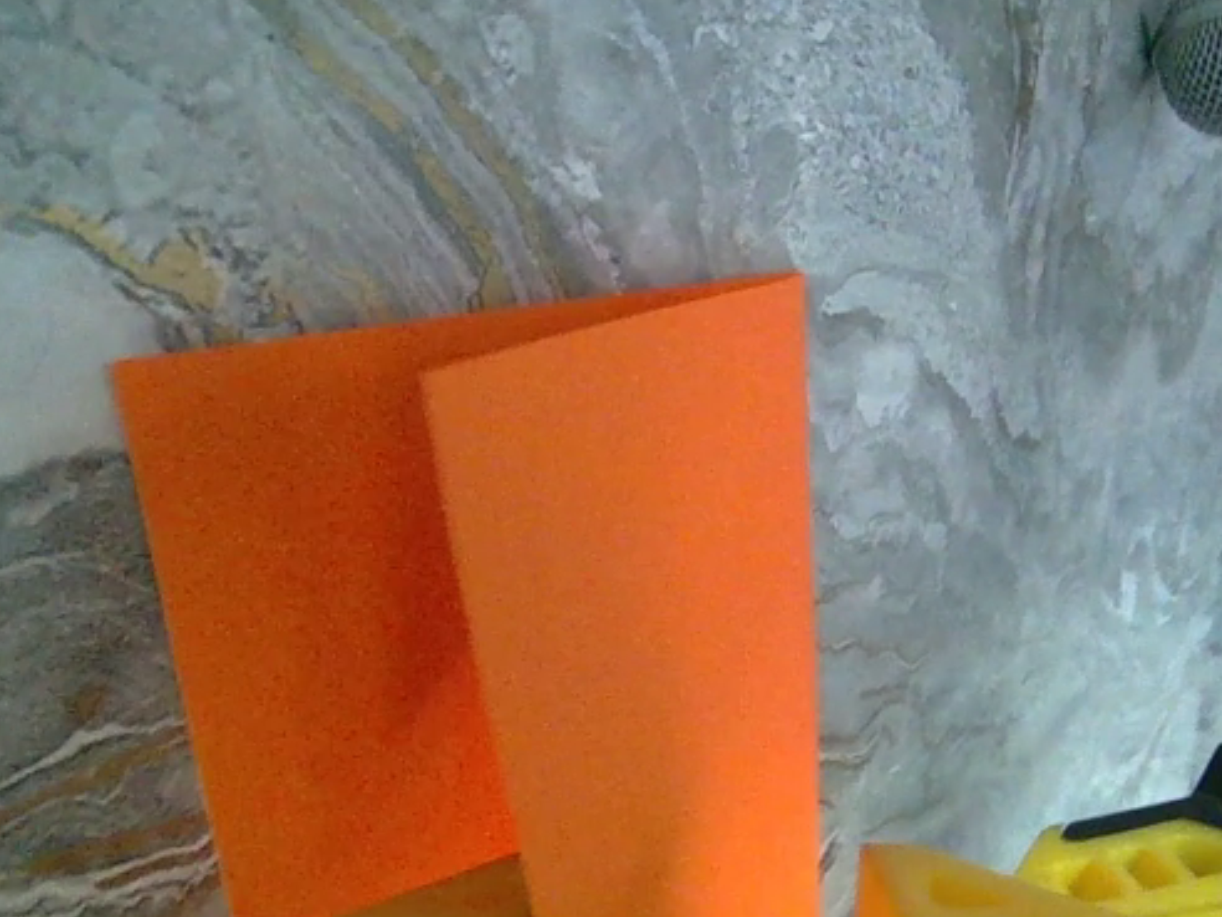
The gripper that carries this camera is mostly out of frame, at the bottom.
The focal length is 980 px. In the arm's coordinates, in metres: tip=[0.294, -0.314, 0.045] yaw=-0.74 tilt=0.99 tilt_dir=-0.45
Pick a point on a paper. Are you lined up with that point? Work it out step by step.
Paper: pixel (629, 684)
Where the gripper would land if lowered vertically: (662, 879)
Gap right in the image ≈ -0.003 m
Gap up in the image ≈ 0.021 m
Image right, in the arm's axes = (cos(yaw), sin(yaw)) = (cos(-0.74), sin(-0.74)) = (0.738, -0.674)
Image up, in the arm's axes = (-sin(yaw), cos(yaw)) = (0.674, 0.738)
Move = gap right * image right + gap up * image up = -0.003 * (0.738, -0.674) + 0.021 * (0.674, 0.738) = (0.012, 0.018) m
Target = tip + move = (0.294, -0.314) + (0.012, 0.018) = (0.306, -0.296) m
Distance to move = sqrt(0.012^2 + 0.018^2) = 0.022 m
Lined up (within 0.02 m)? 0.022 >= 0.02, so no
